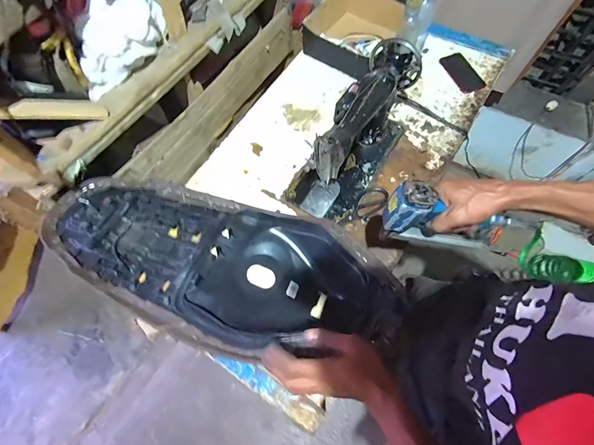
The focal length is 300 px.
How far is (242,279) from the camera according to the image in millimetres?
616

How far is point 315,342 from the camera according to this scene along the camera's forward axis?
0.40 m

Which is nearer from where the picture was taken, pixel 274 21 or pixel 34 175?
pixel 34 175

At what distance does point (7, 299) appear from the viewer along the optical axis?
147.3 centimetres

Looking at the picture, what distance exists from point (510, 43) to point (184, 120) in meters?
1.72

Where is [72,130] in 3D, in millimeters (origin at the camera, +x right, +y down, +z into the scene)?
(-517, -211, 693)

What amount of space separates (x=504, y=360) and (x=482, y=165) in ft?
4.93

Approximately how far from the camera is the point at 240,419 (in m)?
1.17

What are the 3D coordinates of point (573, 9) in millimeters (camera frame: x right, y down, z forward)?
(1236, -951, 1343)

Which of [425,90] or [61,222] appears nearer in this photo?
[61,222]

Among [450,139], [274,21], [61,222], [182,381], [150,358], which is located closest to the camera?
[61,222]

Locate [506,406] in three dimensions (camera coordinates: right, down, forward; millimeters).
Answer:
(203, 179, 292)

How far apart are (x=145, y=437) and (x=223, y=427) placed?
0.31 meters

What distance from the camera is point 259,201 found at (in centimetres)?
78.4

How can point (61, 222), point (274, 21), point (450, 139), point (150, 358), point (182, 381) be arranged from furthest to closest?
1. point (150, 358)
2. point (182, 381)
3. point (274, 21)
4. point (450, 139)
5. point (61, 222)

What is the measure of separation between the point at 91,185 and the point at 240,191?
1.210ft

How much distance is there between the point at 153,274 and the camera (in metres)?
0.65

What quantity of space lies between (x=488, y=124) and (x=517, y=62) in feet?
1.81

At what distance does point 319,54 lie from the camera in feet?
3.06

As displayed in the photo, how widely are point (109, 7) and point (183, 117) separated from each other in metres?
0.30

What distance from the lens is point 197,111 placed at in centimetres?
95.8

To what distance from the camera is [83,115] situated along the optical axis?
0.69m
